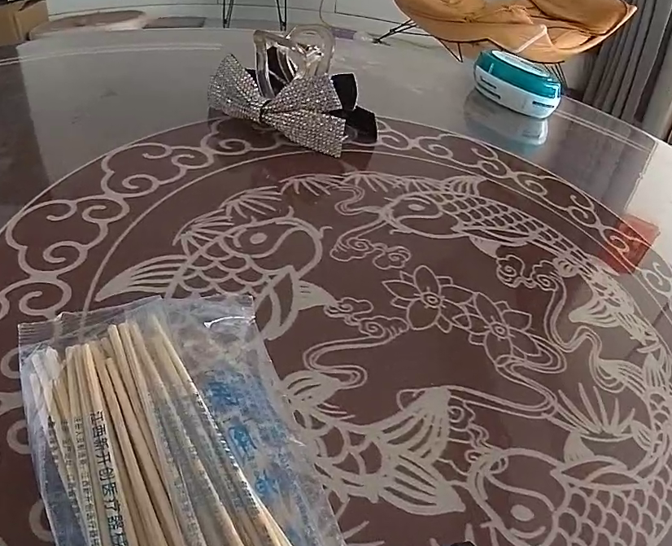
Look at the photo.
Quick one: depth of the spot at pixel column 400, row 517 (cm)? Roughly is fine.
12 cm.

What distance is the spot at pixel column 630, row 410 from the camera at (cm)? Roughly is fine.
16 cm.

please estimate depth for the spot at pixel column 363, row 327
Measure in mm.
163 mm.

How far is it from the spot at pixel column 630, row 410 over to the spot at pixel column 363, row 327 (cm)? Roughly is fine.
11 cm.

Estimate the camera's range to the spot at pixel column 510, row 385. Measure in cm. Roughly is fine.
16 cm.

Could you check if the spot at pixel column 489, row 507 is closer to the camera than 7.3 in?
Yes.

